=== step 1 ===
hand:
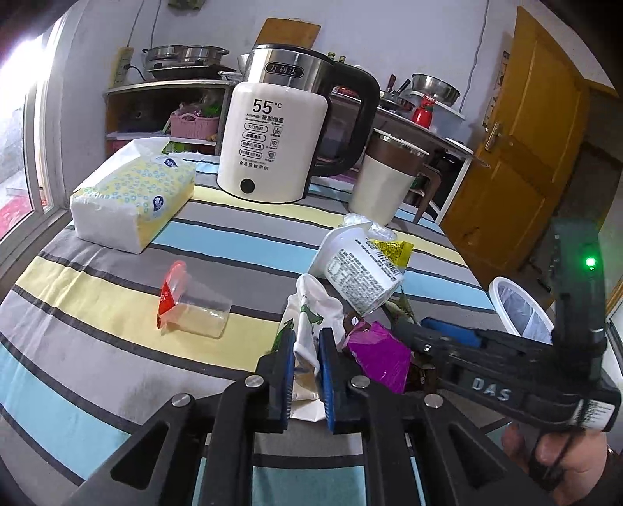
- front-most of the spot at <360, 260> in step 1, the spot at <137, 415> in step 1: the spot at <137, 415> in step 1
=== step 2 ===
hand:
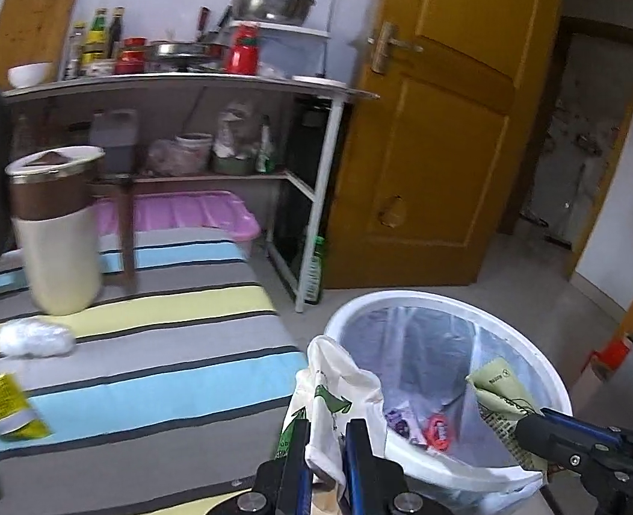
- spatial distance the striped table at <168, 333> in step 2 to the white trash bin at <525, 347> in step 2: 0.356 m
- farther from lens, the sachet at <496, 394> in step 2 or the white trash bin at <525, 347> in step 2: the white trash bin
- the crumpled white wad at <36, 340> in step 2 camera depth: 0.221 m
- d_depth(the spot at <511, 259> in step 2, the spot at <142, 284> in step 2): 1.927 m
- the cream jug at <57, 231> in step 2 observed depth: 0.245 m
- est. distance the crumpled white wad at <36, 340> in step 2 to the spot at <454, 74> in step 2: 1.351 m
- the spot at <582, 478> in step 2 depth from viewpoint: 0.105 m
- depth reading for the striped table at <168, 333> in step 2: 0.281 m
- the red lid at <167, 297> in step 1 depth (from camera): 0.117 m
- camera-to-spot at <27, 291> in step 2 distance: 0.298 m
